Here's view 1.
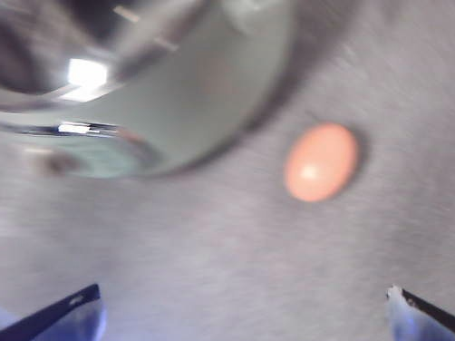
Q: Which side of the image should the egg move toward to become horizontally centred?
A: left
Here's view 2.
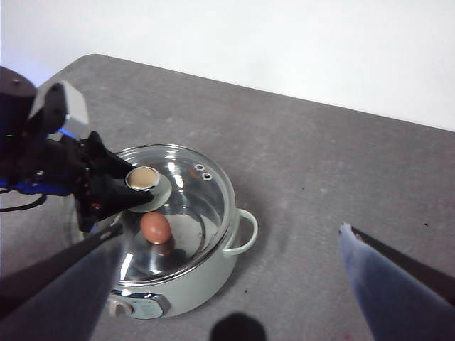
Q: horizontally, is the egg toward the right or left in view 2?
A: left
